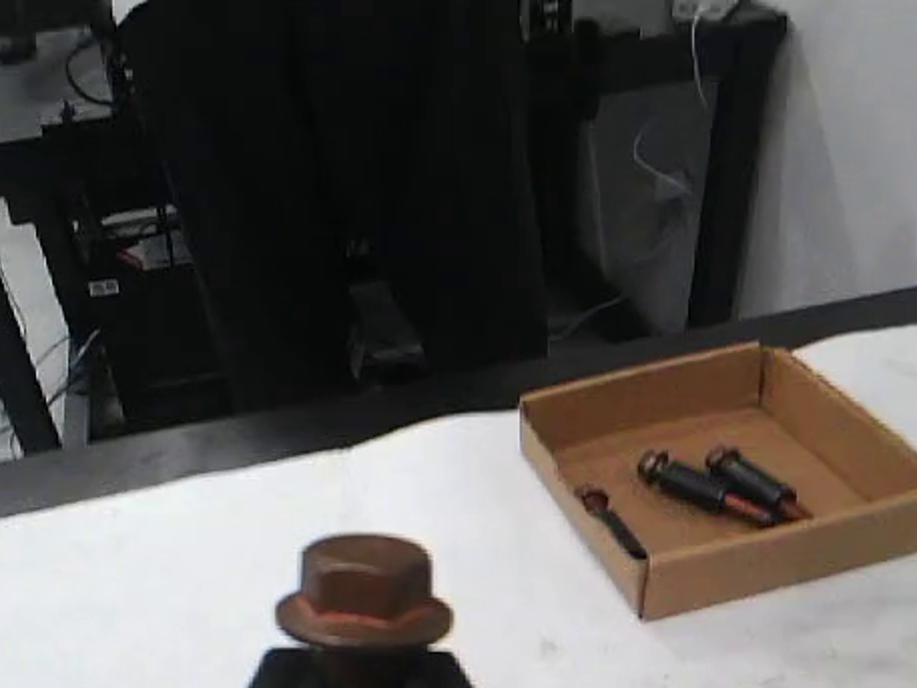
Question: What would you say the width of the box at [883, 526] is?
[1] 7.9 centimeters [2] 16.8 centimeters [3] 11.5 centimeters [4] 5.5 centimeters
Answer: 2

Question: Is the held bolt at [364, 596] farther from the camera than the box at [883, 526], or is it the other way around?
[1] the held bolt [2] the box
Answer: 2

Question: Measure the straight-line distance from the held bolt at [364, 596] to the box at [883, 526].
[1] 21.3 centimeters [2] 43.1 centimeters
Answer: 2

